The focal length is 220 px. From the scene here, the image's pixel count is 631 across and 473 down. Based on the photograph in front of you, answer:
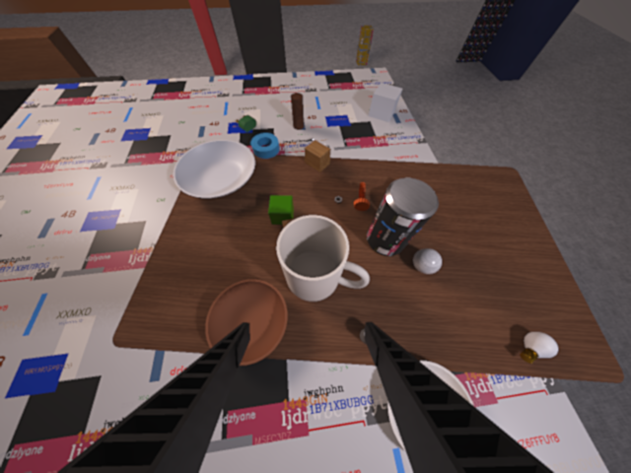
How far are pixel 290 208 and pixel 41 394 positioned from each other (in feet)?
1.308

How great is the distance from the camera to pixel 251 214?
1.321 ft

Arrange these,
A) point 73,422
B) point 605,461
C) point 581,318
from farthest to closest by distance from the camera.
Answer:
1. point 605,461
2. point 581,318
3. point 73,422

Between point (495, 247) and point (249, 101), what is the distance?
0.647 m

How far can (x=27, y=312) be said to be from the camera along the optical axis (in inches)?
12.44

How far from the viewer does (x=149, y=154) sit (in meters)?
0.475

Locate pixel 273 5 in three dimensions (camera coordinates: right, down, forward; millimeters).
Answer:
(-221, -1219, 1139)

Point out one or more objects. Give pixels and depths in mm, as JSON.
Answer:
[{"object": "can", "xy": [401, 215], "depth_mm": 264}, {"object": "bolt", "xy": [362, 202], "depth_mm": 386}, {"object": "bowl", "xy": [253, 309], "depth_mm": 318}, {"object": "mug", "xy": [315, 257], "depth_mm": 358}, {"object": "ball", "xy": [427, 261], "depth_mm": 323}, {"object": "bulb", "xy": [538, 347], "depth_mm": 280}]

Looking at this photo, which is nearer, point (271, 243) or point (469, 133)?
point (271, 243)

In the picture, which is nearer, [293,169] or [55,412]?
[55,412]

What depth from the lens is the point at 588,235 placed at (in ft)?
4.752

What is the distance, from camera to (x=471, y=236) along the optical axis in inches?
15.17

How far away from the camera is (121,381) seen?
0.911 ft

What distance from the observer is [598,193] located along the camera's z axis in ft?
5.320

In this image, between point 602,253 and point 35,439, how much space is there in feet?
8.033

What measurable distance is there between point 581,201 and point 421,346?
2249 mm

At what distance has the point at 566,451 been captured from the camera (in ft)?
0.823

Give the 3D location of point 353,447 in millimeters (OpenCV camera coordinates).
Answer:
(44, 245, 250)
